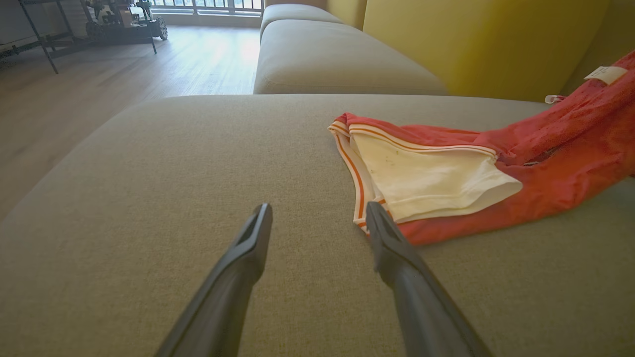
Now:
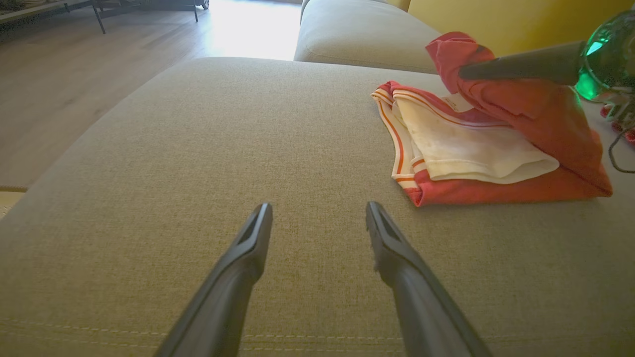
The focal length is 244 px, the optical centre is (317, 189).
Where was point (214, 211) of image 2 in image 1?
[157, 294]
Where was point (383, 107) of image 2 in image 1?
[341, 140]
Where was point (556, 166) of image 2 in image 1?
[520, 187]
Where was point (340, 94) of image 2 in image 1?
[296, 131]
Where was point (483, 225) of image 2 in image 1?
[452, 264]
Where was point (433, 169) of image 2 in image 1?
[395, 212]
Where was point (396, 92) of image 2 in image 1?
[352, 127]
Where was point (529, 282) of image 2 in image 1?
[506, 321]
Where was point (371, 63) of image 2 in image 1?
[330, 87]
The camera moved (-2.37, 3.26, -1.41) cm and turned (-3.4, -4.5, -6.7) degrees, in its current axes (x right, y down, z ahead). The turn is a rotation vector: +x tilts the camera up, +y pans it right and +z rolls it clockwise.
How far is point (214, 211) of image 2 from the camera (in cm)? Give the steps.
Same point in image 1: (157, 294)
Lens distortion: small
Without the rotation = (157, 294) rotated by (3.4, 4.5, 6.7) degrees = (177, 256)
Disparity in y = 256 - 211 = 45 px
Pixels from centre = 256 - 189 = 67 px
Depth = (focal length * move down - pixels from centre * move ahead) / disparity = (244 * 3.26 - 67 * (-1.41)) / 45 = (795.44 - (-94.47)) / 45 = 889.91 / 45 = 19.8 cm
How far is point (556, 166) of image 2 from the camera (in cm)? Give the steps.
Same point in image 1: (520, 187)
Lens distortion: too large to triangulate
Depth ~ 22.3 cm
